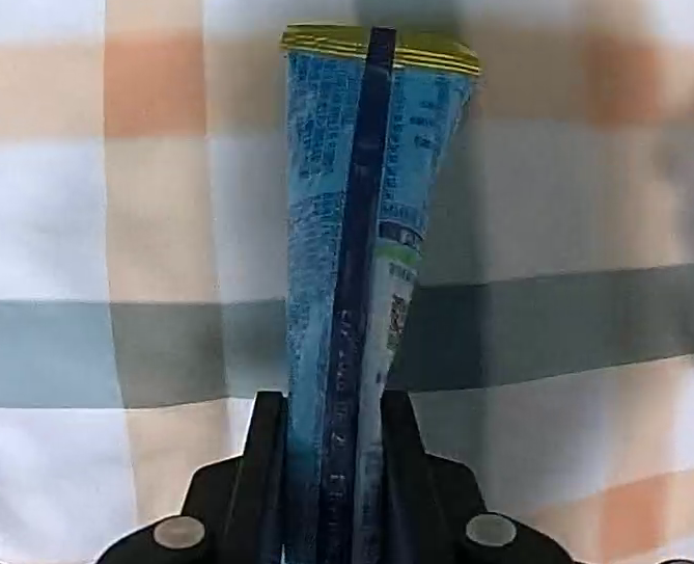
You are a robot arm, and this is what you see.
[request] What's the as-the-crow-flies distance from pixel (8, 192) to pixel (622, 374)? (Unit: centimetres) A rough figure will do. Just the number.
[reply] 21
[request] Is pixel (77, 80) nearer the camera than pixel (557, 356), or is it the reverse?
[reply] pixel (77, 80)
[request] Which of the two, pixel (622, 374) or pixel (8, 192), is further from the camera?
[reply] pixel (622, 374)
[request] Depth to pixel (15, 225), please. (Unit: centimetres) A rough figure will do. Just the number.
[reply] 17
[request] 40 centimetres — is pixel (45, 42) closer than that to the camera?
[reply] yes
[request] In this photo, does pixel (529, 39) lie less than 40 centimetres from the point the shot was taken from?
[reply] yes
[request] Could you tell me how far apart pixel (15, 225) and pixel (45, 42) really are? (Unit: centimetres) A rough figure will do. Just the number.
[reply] 6
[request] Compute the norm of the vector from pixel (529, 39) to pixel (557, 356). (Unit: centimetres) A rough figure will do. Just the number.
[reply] 10
